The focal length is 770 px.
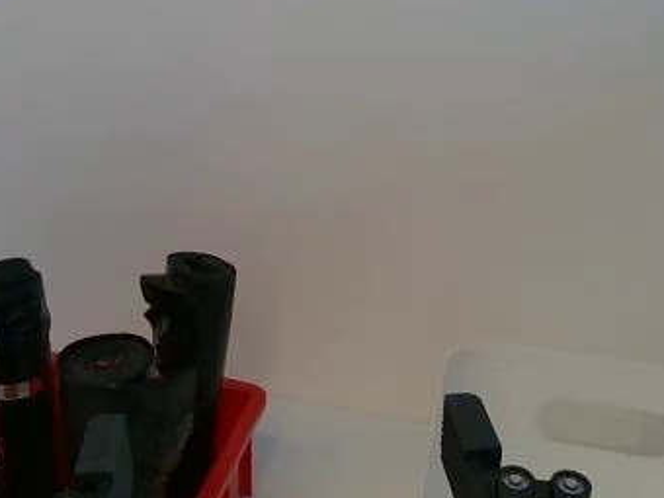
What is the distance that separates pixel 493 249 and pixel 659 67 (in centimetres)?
15.6

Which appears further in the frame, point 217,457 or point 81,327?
point 81,327

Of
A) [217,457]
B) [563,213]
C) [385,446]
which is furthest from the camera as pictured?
[385,446]

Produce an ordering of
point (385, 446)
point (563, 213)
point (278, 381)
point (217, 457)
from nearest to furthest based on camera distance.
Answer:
1. point (217, 457)
2. point (563, 213)
3. point (385, 446)
4. point (278, 381)

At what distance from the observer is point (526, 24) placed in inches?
18.97

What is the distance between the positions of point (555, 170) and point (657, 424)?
0.16 meters

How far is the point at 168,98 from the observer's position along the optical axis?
0.55 meters

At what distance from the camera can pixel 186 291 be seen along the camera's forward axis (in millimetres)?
442

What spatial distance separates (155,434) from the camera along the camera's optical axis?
35.7 cm

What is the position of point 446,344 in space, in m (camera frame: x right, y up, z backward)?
(0.082, -0.069, -0.578)

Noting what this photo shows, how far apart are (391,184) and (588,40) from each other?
0.16m

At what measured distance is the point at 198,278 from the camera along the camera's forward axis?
1.459ft

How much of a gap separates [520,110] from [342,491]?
278 millimetres

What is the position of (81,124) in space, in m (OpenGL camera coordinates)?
(-0.194, 0.097, -0.576)

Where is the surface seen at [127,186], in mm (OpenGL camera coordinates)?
(-159, 49, -588)

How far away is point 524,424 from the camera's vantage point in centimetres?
49.2

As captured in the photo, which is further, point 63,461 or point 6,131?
point 6,131

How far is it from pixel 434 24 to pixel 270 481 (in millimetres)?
326

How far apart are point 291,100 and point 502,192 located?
15.7cm

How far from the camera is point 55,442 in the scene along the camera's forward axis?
1.576 ft

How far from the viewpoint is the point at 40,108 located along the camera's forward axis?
1.898 feet

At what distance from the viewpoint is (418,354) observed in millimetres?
586

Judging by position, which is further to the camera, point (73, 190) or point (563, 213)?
point (73, 190)
